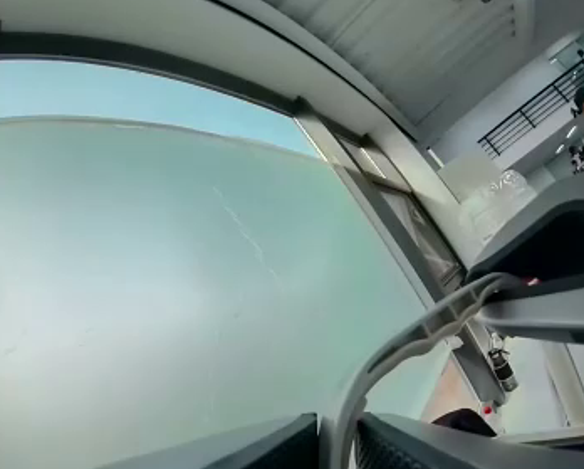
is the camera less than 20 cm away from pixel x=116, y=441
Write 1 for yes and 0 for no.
0
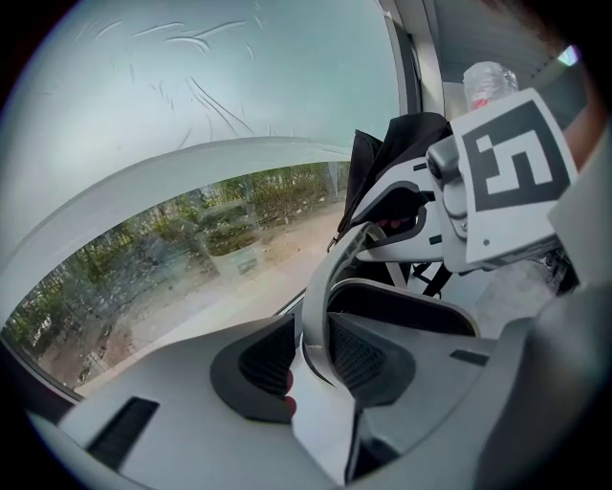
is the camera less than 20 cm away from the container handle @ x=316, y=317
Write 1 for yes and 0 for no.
1
